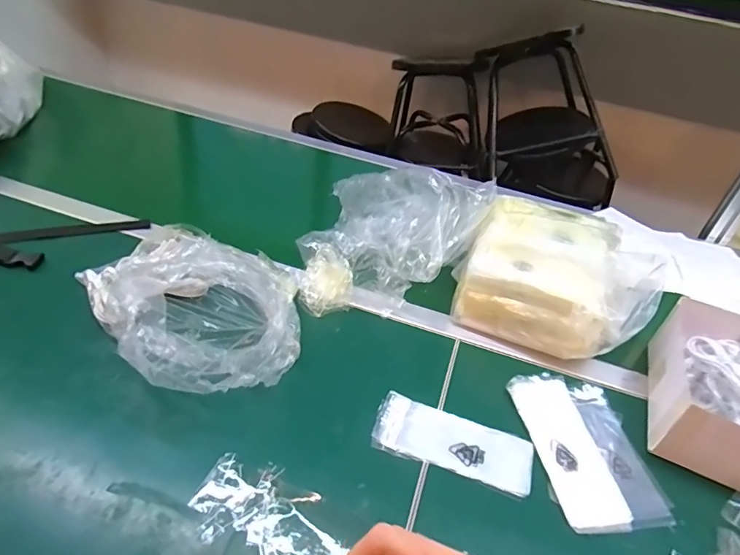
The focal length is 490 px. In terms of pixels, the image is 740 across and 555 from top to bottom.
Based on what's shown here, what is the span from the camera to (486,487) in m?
0.510

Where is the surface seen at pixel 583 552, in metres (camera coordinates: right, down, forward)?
(0.203, 0.262, 0.465)

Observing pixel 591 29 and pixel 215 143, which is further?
pixel 215 143

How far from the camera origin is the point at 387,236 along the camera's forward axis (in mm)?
723

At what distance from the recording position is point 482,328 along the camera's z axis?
0.671 meters

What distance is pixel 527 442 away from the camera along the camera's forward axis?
0.549 m

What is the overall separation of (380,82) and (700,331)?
1420 mm

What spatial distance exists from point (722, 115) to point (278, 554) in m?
1.924

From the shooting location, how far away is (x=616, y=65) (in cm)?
170.8

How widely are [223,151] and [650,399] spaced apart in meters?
1.885

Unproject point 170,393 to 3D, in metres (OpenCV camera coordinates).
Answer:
(-0.230, 0.134, 0.561)

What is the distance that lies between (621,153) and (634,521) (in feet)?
5.591

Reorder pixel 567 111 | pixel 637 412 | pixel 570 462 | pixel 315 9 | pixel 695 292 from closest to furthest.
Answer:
pixel 570 462
pixel 637 412
pixel 695 292
pixel 567 111
pixel 315 9

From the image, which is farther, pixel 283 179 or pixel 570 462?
pixel 283 179

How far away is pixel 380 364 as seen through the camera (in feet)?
2.009

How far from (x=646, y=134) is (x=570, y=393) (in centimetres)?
156.7

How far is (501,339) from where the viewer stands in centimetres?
69.8

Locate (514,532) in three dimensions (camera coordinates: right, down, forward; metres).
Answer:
(0.141, 0.249, 0.476)

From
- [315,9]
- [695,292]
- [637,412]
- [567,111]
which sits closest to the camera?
[637,412]

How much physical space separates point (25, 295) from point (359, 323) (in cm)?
44.3

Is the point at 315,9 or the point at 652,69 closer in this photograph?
the point at 652,69

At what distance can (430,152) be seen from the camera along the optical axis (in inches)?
66.78

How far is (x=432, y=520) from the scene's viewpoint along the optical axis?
479mm
